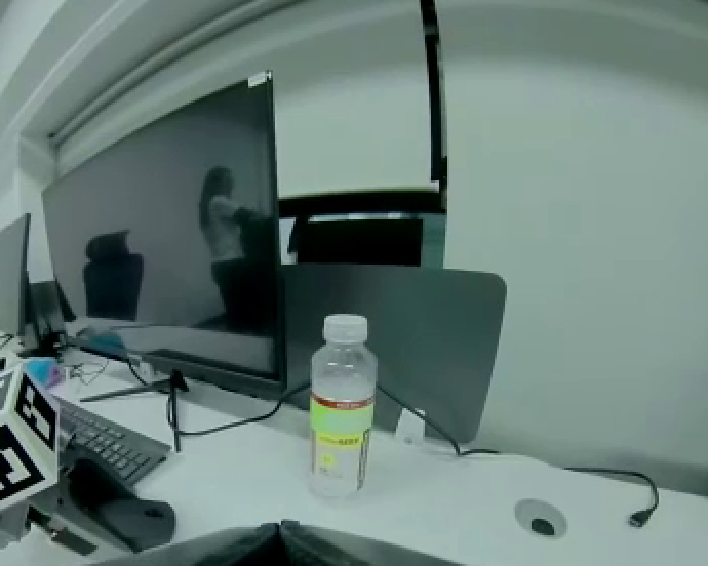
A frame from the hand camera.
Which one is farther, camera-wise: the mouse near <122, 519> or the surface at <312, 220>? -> The surface at <312, 220>.
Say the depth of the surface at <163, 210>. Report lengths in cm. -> Roughly 37.5cm.
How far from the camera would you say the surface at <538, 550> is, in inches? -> Roughly 9.2in.
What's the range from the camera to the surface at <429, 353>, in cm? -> Roughly 41.3cm.
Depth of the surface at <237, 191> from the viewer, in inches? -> Roughly 13.2in.
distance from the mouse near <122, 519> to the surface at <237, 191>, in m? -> Roughly 0.367m.
